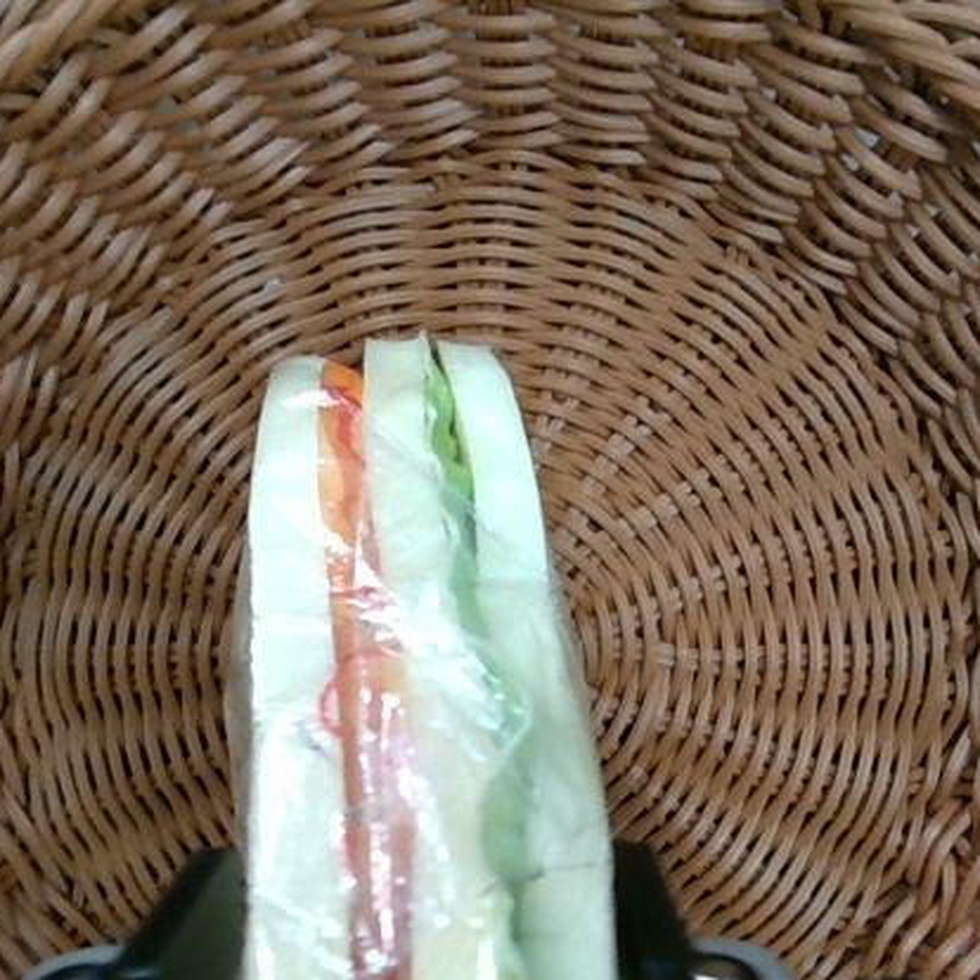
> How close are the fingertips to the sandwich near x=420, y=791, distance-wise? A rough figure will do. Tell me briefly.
Close to 0.04 meters.
